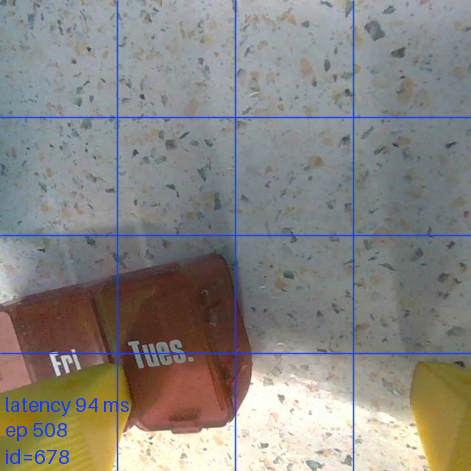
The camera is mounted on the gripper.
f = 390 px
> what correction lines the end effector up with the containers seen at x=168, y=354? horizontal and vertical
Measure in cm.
2.3 cm left, then 1.0 cm up
